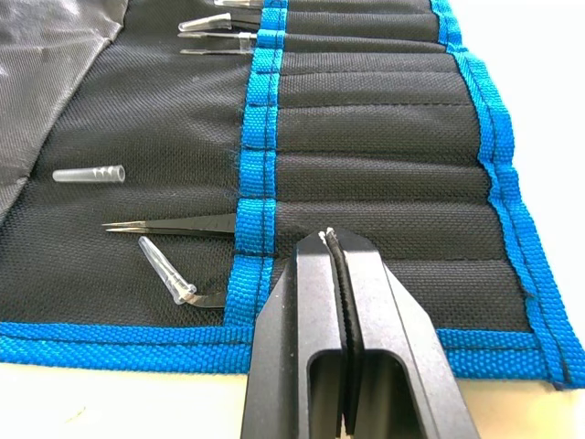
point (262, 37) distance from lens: 0.153 m.
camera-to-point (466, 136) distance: 0.121 m.
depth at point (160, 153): 0.122 m.
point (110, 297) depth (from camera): 0.101 m.
